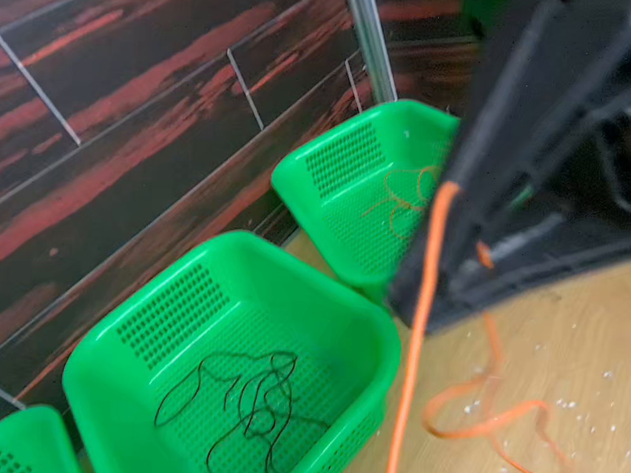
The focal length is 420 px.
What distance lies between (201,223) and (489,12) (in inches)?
21.90

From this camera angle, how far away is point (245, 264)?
596 millimetres

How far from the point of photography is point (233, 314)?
61.5 centimetres

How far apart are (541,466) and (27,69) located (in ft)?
1.970

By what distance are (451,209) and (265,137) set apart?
2.025ft

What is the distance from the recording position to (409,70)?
0.802 m

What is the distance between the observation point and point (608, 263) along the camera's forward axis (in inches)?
4.25

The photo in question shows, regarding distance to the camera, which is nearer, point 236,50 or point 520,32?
point 520,32

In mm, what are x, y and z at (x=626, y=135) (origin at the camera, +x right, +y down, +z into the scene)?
(76, -23, 96)

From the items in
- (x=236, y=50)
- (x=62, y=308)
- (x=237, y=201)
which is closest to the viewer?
(x=62, y=308)

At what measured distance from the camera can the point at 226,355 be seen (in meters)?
0.561

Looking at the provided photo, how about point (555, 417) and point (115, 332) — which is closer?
point (555, 417)

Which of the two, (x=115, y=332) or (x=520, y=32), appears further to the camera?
(x=115, y=332)

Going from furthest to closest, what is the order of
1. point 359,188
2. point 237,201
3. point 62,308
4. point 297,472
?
point 359,188
point 237,201
point 62,308
point 297,472

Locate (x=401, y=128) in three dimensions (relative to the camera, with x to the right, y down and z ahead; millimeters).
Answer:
(152, -168, 720)

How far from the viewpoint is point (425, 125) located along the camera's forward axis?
25.92 inches

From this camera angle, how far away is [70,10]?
0.496m

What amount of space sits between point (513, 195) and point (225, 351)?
51.9 cm

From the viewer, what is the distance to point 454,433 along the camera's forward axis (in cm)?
36.8

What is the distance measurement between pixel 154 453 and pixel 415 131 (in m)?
0.559

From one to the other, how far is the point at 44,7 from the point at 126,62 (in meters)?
0.082

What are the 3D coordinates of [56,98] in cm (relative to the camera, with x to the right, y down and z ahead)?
(-26.6, -13.1, 49.8)

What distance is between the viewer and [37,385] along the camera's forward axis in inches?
20.84
